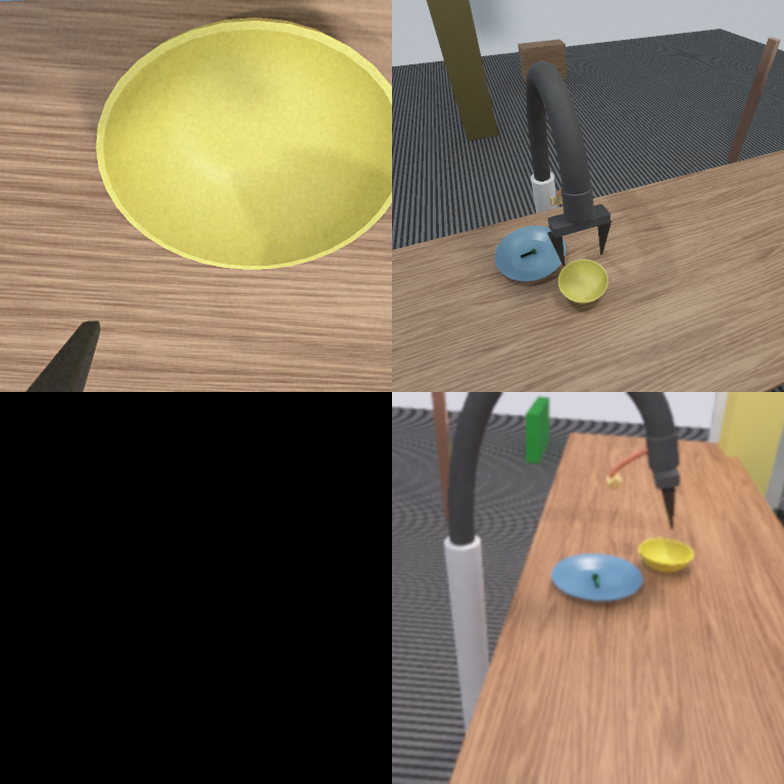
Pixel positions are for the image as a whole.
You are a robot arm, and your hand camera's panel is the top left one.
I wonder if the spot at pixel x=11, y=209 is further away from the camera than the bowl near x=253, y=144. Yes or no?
Yes.

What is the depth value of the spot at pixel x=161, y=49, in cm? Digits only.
17.3

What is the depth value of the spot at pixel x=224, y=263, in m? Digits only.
0.250

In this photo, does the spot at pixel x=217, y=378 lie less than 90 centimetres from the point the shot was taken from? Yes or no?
Yes.

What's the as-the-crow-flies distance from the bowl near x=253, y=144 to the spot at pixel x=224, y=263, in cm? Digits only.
6.4

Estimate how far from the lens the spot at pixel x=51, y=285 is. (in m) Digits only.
0.349

